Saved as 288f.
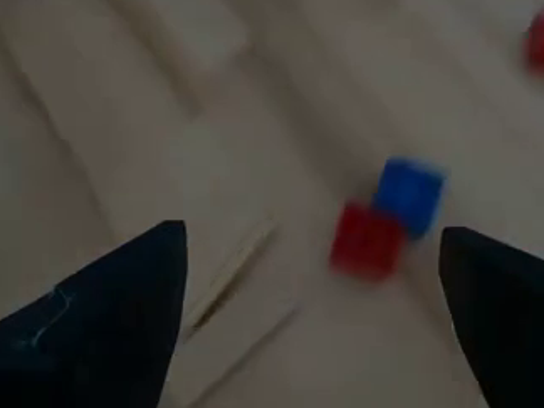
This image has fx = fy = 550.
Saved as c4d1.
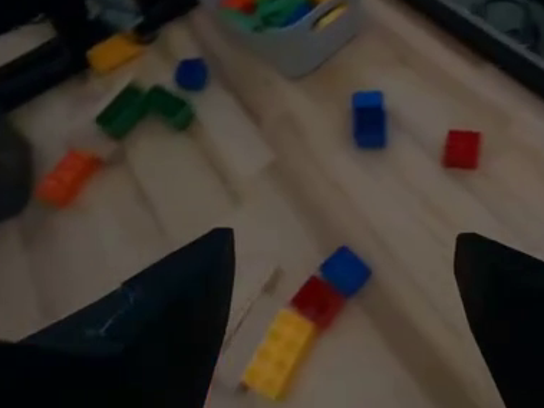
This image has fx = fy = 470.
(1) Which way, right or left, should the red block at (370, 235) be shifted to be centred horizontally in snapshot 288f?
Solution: Left
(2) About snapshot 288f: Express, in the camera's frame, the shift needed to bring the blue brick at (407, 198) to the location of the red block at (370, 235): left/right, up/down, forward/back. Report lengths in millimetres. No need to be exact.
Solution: Left by 21 mm / down by 18 mm / back by 7 mm
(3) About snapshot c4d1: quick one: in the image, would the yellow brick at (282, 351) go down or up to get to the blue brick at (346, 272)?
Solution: Up
